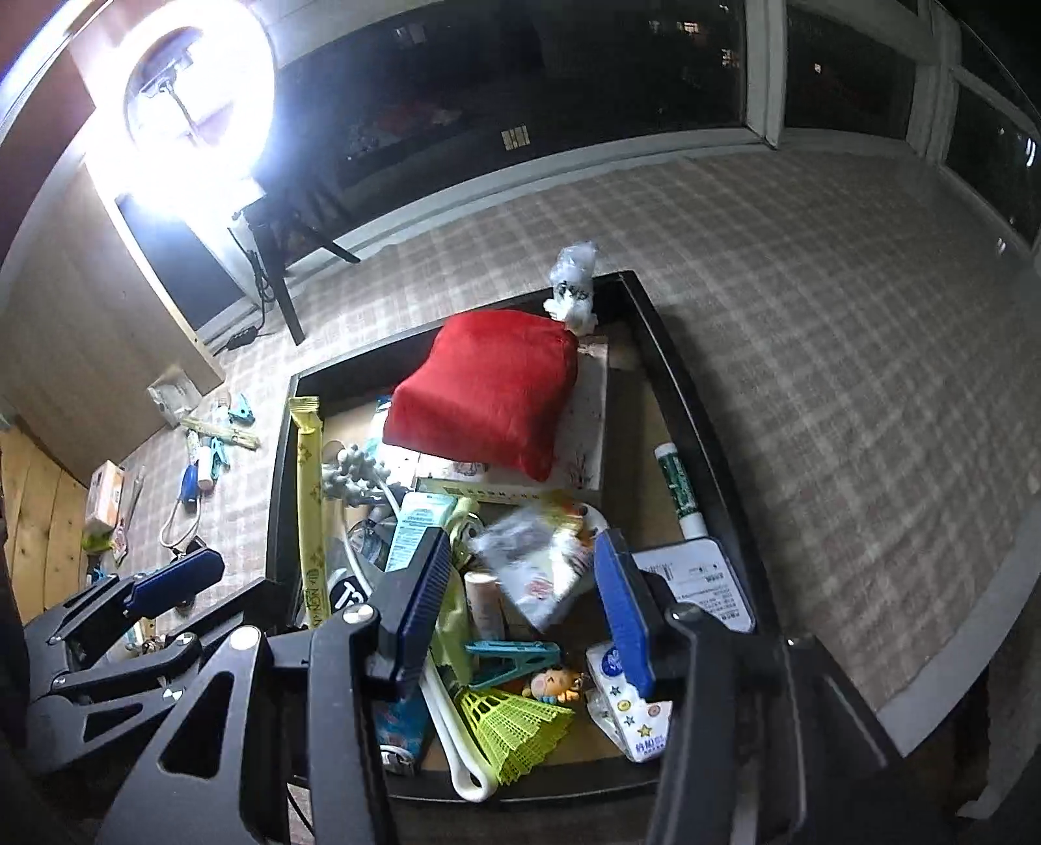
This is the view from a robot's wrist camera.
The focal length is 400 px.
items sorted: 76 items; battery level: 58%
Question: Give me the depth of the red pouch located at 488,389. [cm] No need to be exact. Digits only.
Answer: 23

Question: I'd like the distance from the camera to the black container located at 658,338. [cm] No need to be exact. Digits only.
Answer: 26

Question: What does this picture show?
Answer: A robot gripper is held over a black-rimmed tray full of assorted small items on a checked surface, with a bright ring light nearby and dark windows behind.

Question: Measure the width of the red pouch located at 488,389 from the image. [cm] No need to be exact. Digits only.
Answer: 9

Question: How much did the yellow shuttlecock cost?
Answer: The photo can't tell me what the shuttlecock cost.

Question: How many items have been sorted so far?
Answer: 76 items

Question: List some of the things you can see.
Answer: Red cloth item, yellow shuttlecock, teal clip, ring light, white-handled brush, gripper jaws

